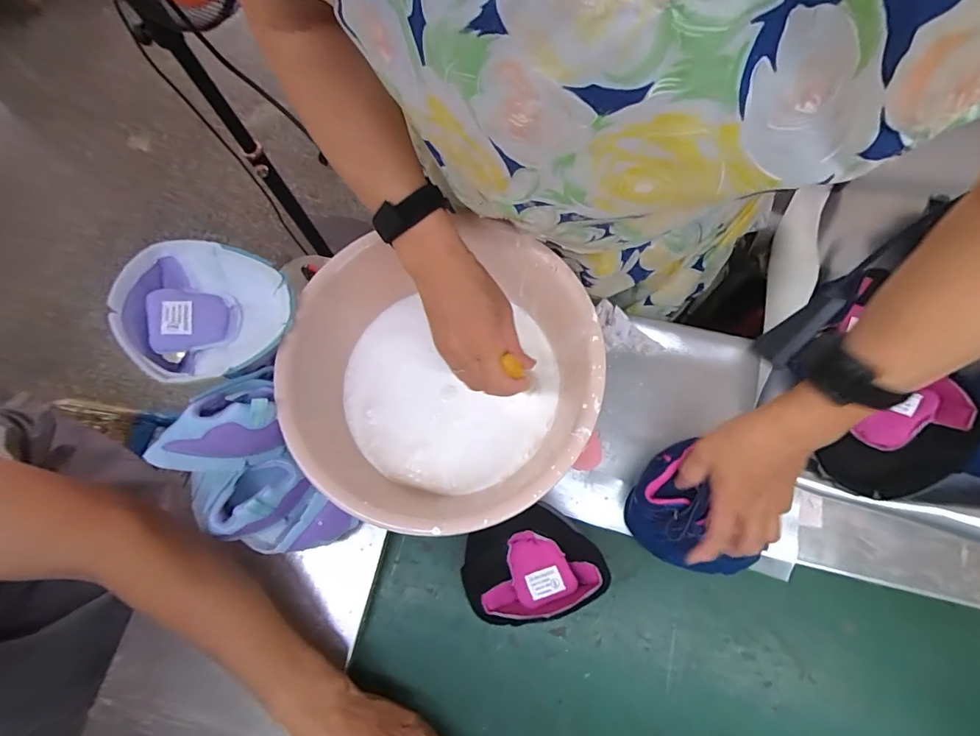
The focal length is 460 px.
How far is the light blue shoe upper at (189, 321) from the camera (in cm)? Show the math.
Edges: (107, 306), (293, 306)
True size ≈ 17.9 cm
Apparent size = 293 - 107 = 186 px
Distance from the camera = focal length * true size / apparent size = 460 * 17.9 / 186 = 44.3 cm
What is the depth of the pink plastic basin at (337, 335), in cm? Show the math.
Edges: (275, 376), (605, 376)
True size ≈ 34.4 cm
Apparent size = 605 - 275 = 330 px
Distance from the camera = focal length * true size / apparent size = 460 * 34.4 / 330 = 48.0 cm
